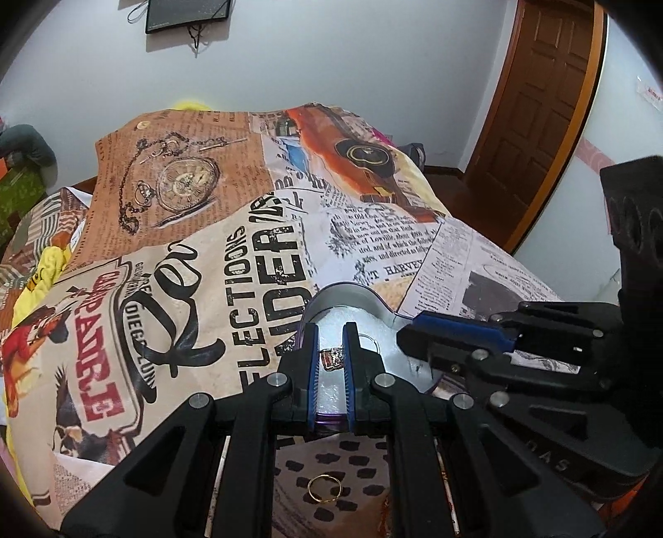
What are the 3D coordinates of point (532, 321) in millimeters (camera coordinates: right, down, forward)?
(107, 29, 102)

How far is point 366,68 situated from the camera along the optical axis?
43.25 inches

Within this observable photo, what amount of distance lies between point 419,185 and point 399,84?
1135 millimetres

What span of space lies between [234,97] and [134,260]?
111.8 centimetres

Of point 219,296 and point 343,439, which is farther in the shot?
point 219,296

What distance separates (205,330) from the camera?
0.165 m

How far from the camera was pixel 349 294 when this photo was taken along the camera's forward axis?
18.3 cm

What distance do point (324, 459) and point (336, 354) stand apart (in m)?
0.065

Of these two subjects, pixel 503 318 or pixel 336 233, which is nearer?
pixel 503 318

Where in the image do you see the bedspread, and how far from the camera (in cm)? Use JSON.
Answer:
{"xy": [232, 257], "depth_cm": 21.1}

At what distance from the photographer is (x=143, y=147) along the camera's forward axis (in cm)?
36.3

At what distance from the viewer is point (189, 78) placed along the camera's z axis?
0.817 metres

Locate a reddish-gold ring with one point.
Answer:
[332,358]

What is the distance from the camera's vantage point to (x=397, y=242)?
0.265m

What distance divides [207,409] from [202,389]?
0.094 m

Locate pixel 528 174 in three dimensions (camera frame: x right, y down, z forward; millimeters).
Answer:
(1382, -654, 1314)

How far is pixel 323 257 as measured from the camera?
0.237 metres

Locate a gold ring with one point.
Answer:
(324, 488)

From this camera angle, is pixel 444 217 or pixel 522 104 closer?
pixel 444 217

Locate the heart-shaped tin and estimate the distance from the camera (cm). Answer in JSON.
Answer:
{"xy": [348, 295], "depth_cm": 18.3}

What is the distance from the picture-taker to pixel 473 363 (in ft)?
0.274
